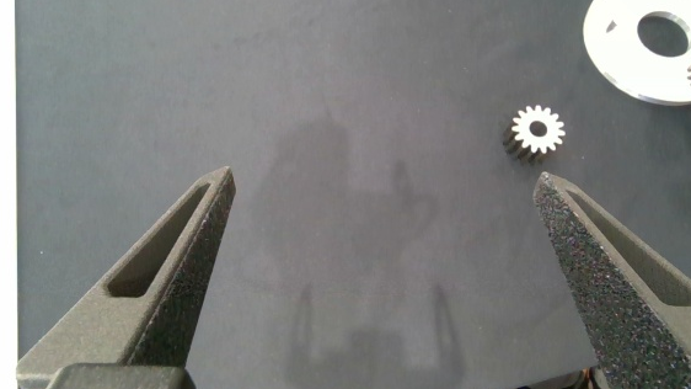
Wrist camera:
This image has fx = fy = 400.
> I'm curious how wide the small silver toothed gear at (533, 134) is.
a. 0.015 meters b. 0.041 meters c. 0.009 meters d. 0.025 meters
b
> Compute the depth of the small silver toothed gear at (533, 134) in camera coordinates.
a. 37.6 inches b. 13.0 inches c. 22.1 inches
b
